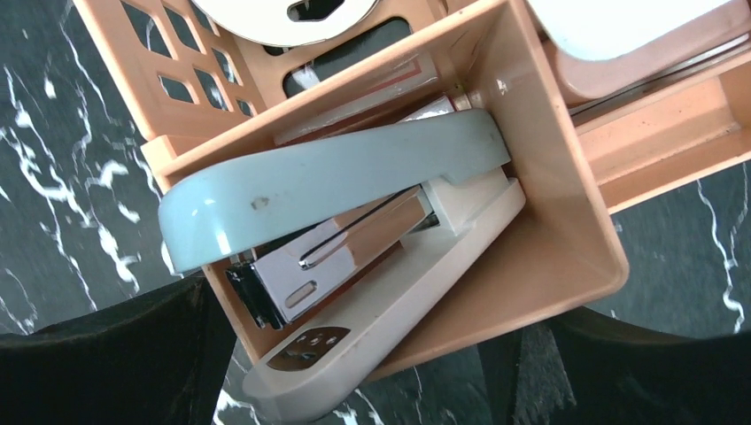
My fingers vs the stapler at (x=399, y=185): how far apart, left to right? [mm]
right 13
